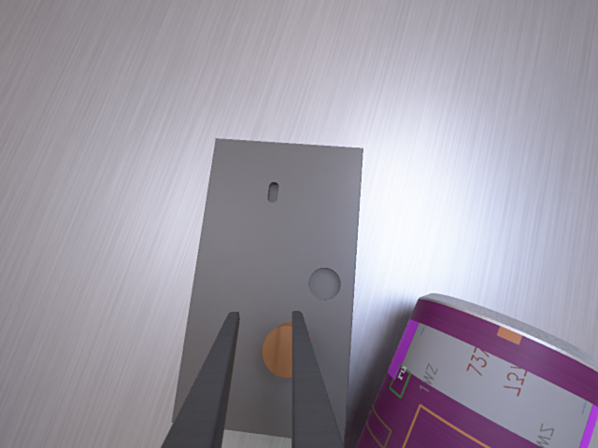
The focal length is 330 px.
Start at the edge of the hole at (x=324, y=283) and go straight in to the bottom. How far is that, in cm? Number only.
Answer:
0.4
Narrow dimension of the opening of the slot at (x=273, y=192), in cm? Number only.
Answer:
0.5
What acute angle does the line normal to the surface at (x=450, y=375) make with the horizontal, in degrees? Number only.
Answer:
48
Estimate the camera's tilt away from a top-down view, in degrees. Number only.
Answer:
12
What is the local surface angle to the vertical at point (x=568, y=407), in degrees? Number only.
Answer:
73
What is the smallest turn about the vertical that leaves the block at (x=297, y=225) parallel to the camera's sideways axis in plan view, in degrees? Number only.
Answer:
84
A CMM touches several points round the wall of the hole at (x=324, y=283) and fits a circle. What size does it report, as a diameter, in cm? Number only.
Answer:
1.6
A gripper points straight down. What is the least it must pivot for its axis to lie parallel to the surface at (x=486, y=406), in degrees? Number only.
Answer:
68
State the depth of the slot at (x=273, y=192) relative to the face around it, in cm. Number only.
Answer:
0.5
